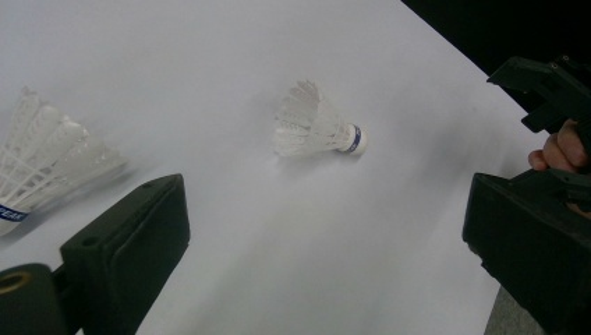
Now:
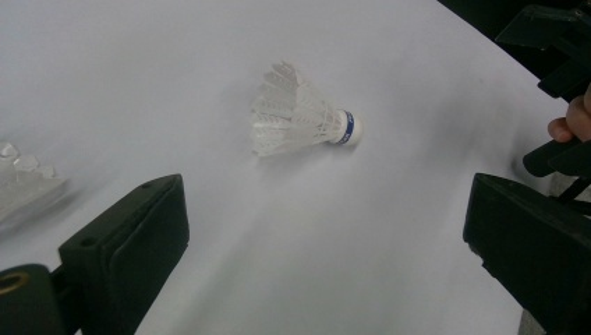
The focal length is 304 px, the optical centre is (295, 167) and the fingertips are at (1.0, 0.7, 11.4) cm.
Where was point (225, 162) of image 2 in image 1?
[250, 159]
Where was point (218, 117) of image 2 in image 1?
[247, 121]
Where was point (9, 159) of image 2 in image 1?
[84, 140]
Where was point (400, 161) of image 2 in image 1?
[399, 172]
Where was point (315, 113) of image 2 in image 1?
[330, 125]
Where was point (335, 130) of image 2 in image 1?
[344, 140]
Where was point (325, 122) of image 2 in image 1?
[337, 132]
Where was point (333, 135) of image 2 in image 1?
[342, 144]
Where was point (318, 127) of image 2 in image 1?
[331, 137]
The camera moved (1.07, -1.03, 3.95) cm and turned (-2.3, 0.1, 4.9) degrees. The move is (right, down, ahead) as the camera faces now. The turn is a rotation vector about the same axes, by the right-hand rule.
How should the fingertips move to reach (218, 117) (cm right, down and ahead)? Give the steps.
Same point in image 1: (247, 121)
Lens distortion: small
Without the rotation = (247, 121) rotated by (2.3, -0.1, -4.9) degrees = (242, 113)
Disparity in x = 242 − 218 = 24 px
Pixels from centre = 242 − 295 = -53 px
Depth = (focal length × move right − pixels from centre × move ahead) ÷ disparity = (304 × 1.07 − (-53) × 3.95) ÷ 24 = (325.28 − (-209.35)) ÷ 24 = 534.63 ÷ 24 = 22.3 cm
Right of the camera = (x − centre x) × depth ÷ focal length = (218 − 295) × 22.3 ÷ 304 = -5.6 cm
Down from the camera = (y − centre y) × depth ÷ focal length = (117 − 167) × 22.3 ÷ 304 = -3.7 cm
Offset = (right, down, depth) − fingertips = (-5.6, -3.7, 22.3) − (1.0, 0.7, 11.4) = (-6.6, -4.4, 10.9) cm
Is that point where the fingertips would close? no
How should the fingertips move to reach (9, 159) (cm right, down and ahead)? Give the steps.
Same point in image 1: (84, 140)
Lens distortion: small
Without the rotation = (84, 140) rotated by (2.3, -0.1, -4.9) degrees = (80, 146)
Disparity in x = 80 − 9 = 71 px
Pixels from centre = 80 − 295 = -215 px
Depth = (focal length × move right − pixels from centre × move ahead) ÷ disparity = (304 × 1.07 − (-215) × 3.95) ÷ 71 = (325.28 − (-849.25)) ÷ 71 = 1174.53 ÷ 71 = 16.5 cm
Right of the camera ≈ -15.8 cm
Down from the camera ≈ -0.4 cm
Offset = (right, down, depth) − fingertips = (-15.8, -0.4, 16.5) − (1.0, 0.7, 11.4) = (-16.8, -1.1, 5.1) cm
Is that point where the fingertips would close? no
